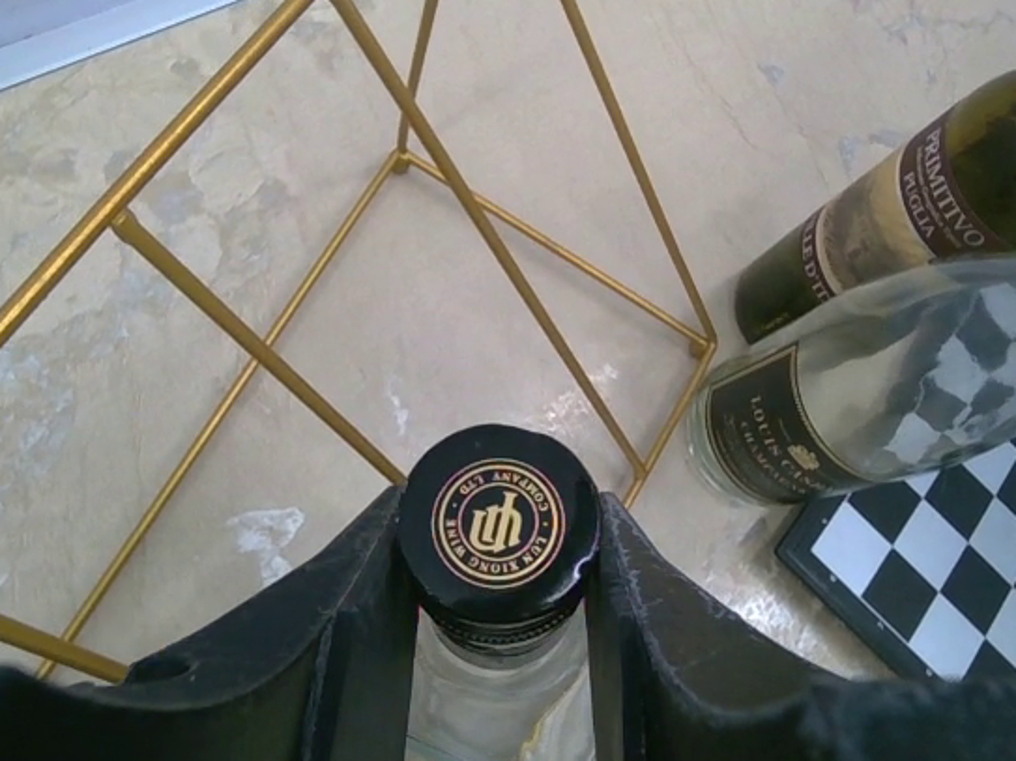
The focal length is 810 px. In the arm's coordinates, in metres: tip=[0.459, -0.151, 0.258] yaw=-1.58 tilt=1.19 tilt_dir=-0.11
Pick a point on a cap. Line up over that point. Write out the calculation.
Cap: at (496, 533)
Going straight down, the gripper lands at: (502, 505)
Error right in the image ≈ -0.008 m
Error up in the image ≈ -0.010 m
Image right, in the arm's axes = (cos(yaw), sin(yaw)) = (cos(-1.58), sin(-1.58)) = (-0.009, -1.000)
Image up, in the arm's axes = (-sin(yaw), cos(yaw)) = (1.000, -0.009)
Move = error right * image right + error up * image up = -0.008 * (-0.009, -1.000) + (-0.010) * (1.000, -0.009) = (-0.010, 0.008) m
Goal = tip + move = (0.459, -0.151) + (-0.010, 0.008) = (0.449, -0.143) m
Length of the move = sqrt((-0.010)^2 + 0.008^2) = 0.013 m
Lined up before moving (within 0.02 m)? 0.013 < 0.02, so yes
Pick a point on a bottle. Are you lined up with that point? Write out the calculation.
Bottle: at (927, 365)
Going straight down, the gripper lands at: (502, 505)
Error right in the image ≈ 0.167 m
Error up in the image ≈ 0.070 m
Image right, in the arm's axes = (cos(yaw), sin(yaw)) = (cos(-1.58), sin(-1.58)) = (-0.009, -1.000)
Image up, in the arm's axes = (-sin(yaw), cos(yaw)) = (1.000, -0.009)
Move = error right * image right + error up * image up = 0.167 * (-0.009, -1.000) + 0.070 * (1.000, -0.009) = (0.068, -0.168) m
Goal = tip + move = (0.459, -0.151) + (0.068, -0.168) = (0.527, -0.319) m
Length of the move = sqrt(0.068^2 + (-0.168)^2) = 0.181 m
Lined up (within 0.02 m)? 0.181 >= 0.02, so no
